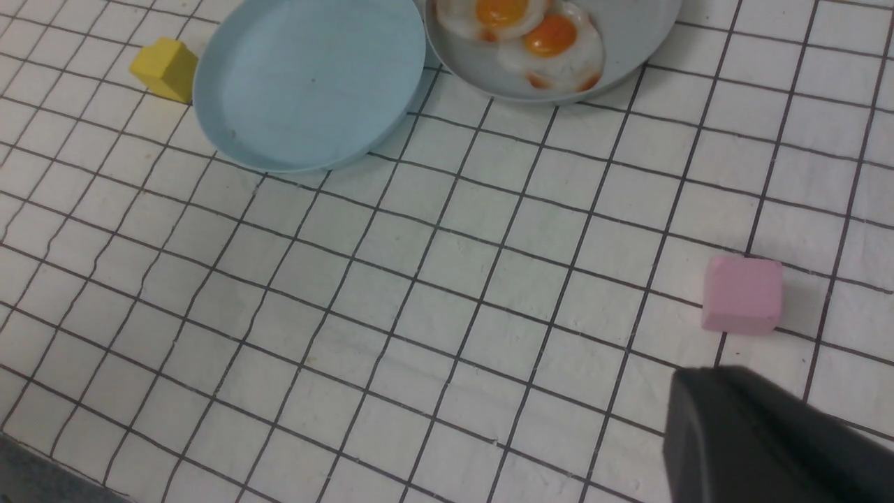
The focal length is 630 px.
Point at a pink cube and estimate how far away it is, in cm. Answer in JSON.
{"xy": [743, 280], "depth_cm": 34.4}
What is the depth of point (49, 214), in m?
0.507
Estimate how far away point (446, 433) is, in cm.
38.2
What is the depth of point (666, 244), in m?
0.398
